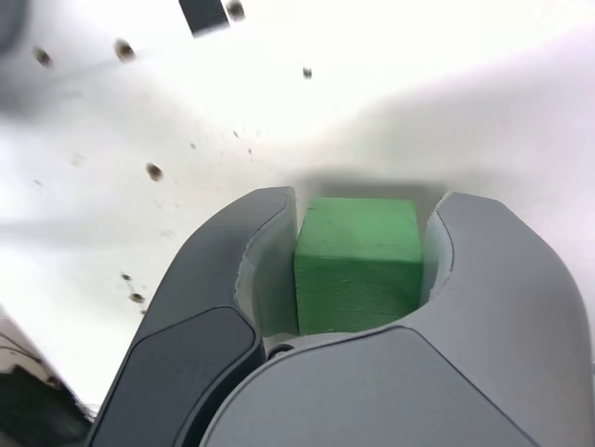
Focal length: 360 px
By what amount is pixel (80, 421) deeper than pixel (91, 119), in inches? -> 38.1
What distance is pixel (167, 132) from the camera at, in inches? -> 8.0
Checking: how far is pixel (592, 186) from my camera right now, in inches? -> 6.7
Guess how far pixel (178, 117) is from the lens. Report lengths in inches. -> 7.8
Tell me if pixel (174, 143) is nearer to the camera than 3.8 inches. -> nope
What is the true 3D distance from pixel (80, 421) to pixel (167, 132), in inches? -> 53.3
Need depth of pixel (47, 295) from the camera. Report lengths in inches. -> 12.2
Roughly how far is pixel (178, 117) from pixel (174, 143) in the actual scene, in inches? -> 0.6
